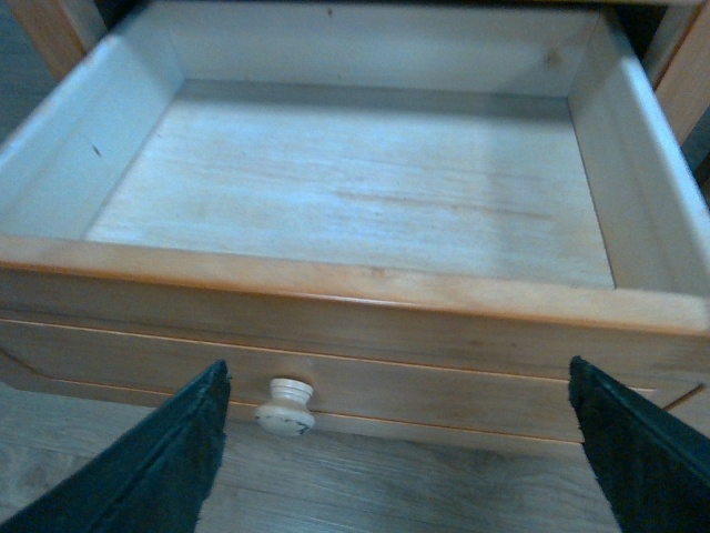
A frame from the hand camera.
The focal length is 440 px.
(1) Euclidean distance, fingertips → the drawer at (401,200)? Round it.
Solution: 21 centimeters
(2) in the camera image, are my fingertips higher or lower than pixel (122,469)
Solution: Higher
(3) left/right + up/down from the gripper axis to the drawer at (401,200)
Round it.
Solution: Right 2 centimeters and down 4 centimeters
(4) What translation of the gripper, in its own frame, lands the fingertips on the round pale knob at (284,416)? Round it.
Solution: Left 4 centimeters, down 7 centimeters and forward 5 centimeters
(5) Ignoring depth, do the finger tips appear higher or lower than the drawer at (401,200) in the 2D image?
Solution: Lower
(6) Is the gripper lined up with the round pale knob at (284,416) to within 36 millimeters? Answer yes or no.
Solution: No
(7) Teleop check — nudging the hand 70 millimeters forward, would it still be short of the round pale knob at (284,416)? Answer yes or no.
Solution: No
